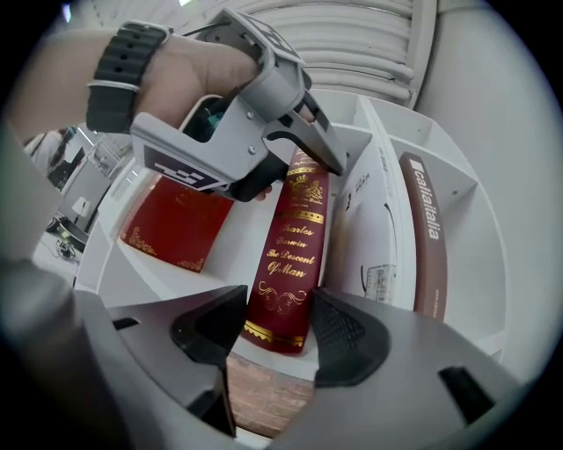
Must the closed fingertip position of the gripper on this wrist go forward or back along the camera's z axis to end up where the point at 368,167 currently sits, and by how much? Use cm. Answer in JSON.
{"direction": "forward", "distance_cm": 4.7}

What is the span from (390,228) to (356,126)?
387 millimetres

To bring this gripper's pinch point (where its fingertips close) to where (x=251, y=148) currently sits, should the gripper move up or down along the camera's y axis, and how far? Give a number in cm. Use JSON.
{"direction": "up", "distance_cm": 9.9}

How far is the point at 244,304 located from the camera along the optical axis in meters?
0.088

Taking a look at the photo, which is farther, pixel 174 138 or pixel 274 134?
pixel 274 134

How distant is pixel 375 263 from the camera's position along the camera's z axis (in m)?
0.096

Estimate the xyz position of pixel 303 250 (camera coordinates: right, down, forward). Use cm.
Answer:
(1.6, 2.0, 9.9)

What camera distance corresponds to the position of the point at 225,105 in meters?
0.065

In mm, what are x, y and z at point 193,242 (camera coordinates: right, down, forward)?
(-188, 37, 247)

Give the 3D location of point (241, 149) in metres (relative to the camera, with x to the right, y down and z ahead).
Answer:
(-0.023, -0.042, 0.068)

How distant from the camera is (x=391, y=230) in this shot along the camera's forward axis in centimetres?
9.4

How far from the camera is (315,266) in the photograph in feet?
0.322

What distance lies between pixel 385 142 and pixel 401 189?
0.104 meters

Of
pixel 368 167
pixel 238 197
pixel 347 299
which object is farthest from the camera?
pixel 368 167

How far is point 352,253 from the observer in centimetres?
14.2

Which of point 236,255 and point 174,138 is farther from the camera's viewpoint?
point 236,255

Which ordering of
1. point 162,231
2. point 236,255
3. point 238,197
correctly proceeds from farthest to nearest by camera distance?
point 236,255
point 162,231
point 238,197

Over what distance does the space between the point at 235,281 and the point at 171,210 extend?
0.226 m

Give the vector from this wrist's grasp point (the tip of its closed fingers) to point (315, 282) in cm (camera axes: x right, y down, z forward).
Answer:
(3.2, -0.8, -1.1)

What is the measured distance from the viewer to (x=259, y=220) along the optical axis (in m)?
0.396

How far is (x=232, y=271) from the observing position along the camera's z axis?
0.335 metres

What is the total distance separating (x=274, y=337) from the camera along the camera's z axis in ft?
0.251

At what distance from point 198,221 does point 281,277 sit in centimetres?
24.7

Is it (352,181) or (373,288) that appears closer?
(373,288)

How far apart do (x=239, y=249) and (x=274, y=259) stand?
0.957ft

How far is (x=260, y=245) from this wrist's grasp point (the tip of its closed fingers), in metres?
0.256

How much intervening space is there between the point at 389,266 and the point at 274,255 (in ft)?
0.295
